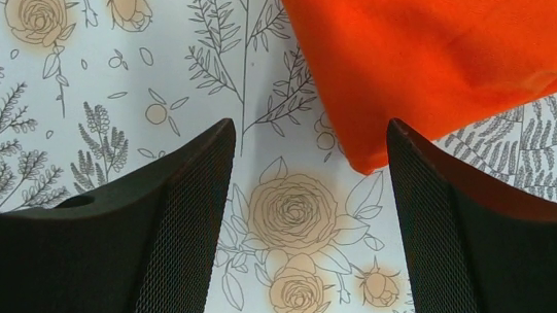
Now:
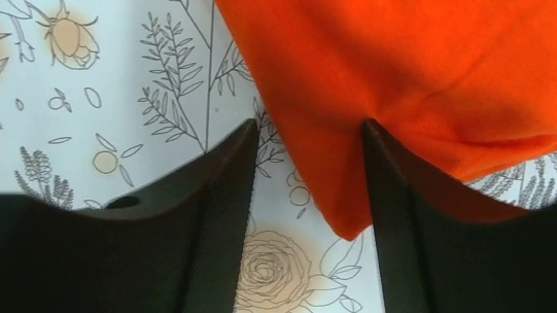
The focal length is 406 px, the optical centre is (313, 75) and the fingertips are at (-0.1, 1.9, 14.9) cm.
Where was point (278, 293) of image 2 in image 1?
[308, 233]
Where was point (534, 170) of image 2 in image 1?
[532, 113]
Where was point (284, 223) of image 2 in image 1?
[313, 167]
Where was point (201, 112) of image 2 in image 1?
[239, 67]
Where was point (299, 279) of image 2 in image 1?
[326, 219]
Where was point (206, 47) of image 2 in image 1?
[243, 10]
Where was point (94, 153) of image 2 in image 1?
[146, 106]
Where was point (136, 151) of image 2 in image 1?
[183, 103]
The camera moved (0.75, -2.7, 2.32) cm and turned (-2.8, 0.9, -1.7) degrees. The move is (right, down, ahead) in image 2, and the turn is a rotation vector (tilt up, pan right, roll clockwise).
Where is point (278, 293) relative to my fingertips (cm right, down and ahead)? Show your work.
In image 1: (308, 233)
Lens distortion: small
Corrected for the turn = (308, 233) rotated by (2.8, -0.9, 1.7) degrees = (297, 210)
Disparity in y = 210 − 293 = -83 px
Pixels from centre = 210 − 75 = 135 px
Depth = (focal length × move down − pixels from centre × move ahead) / disparity = (406 × (-2.7) − 135 × 2.32) / (-83) = (-1096.2 − 313.2) / (-83) = -1409.4 / (-83) = 17.0 cm
Right of the camera = (x − centre x) × depth / focal length = (278 − 313) × 17.0 / 406 = -1.5 cm
Down from the camera = (y − centre y) × depth / focal length = (293 − 75) × 17.0 / 406 = 9.1 cm
From the fingertips = (right, down, depth) − fingertips = (-1.5, 9.1, 17.0) − (-0.1, 1.9, 14.9) = (-1.4, 7.2, 2.1) cm
Between the fingers? no
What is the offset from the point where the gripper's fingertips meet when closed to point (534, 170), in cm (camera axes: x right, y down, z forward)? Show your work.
In image 1: (532, 113)
Lens distortion: small
Corrected for the turn = (532, 113) rotated by (2.8, -0.9, 1.7) degrees = (522, 99)
Disparity in y = 99 − 170 = -71 px
Pixels from centre = 99 − 75 = 24 px
Depth = (focal length × move down − pixels from centre × move ahead) / disparity = (406 × (-2.7) − 24 × 2.32) / (-71) = (-1096.2 − 55.68) / (-71) = -1151.88 / (-71) = 16.2 cm
Right of the camera ≈ 8.9 cm
Down from the camera ≈ 3.9 cm
From the fingertips = (right, down, depth) − fingertips = (8.9, 3.9, 16.2) − (-0.1, 1.9, 14.9) = (9.0, 2.0, 1.3) cm
Between the fingers? no
